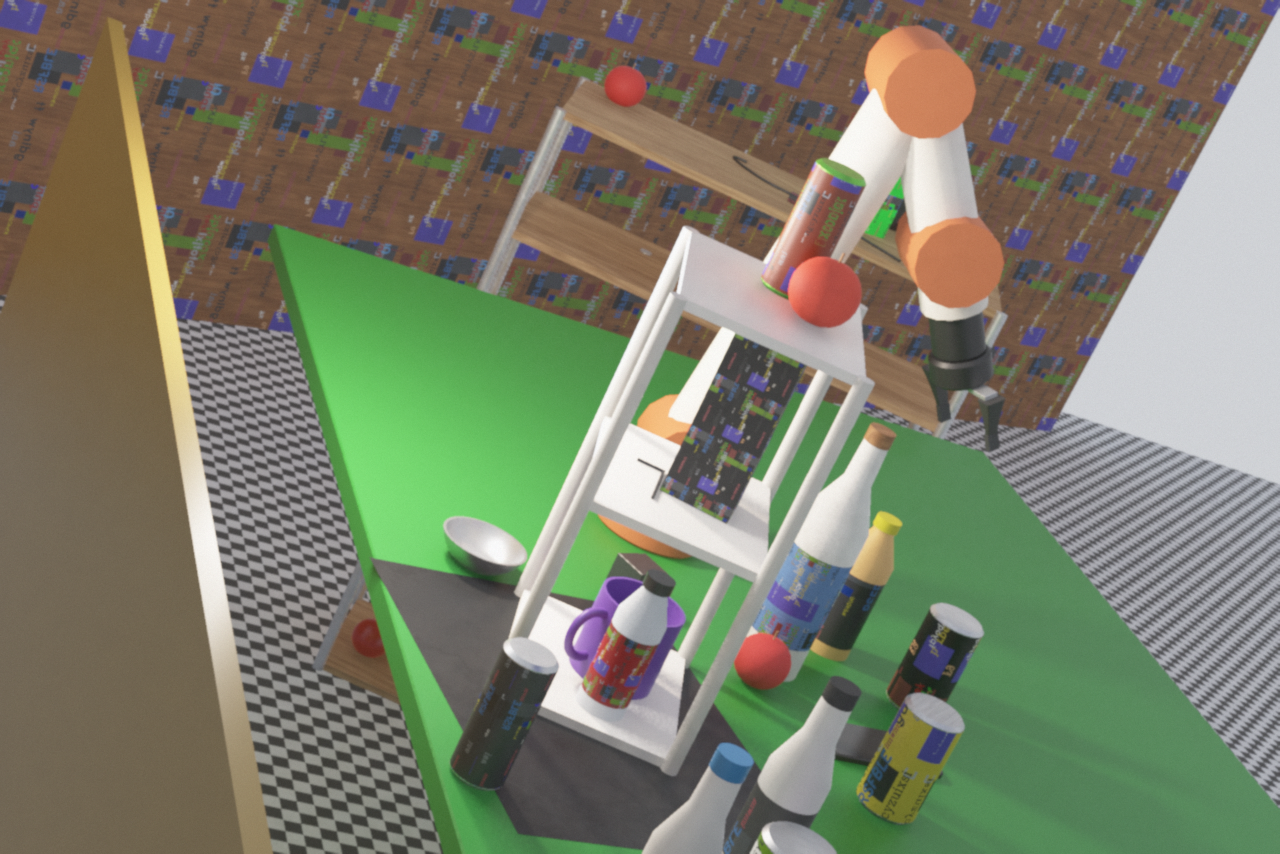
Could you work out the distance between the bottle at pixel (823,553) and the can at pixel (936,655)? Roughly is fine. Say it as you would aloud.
twenty centimetres

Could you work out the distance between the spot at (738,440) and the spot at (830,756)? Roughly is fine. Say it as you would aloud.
thirty-five centimetres

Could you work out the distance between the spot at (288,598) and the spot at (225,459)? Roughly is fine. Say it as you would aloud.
fifty-two centimetres

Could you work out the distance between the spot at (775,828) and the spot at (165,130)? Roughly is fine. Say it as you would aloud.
three hundred twenty-six centimetres

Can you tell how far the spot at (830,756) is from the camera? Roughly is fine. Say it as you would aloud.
two hundred centimetres

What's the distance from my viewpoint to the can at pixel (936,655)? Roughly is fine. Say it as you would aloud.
two hundred fifty-six centimetres

